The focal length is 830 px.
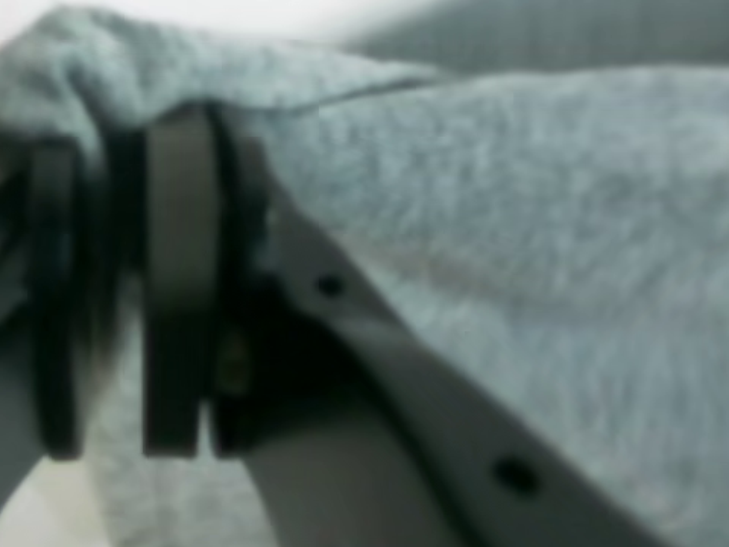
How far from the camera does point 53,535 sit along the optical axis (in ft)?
0.930

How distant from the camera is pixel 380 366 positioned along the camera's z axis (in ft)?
0.254

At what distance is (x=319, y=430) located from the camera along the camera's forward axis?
3.31 inches

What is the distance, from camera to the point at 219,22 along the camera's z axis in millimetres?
336

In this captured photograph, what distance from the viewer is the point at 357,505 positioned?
7.8 centimetres

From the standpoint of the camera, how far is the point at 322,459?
8.5 cm
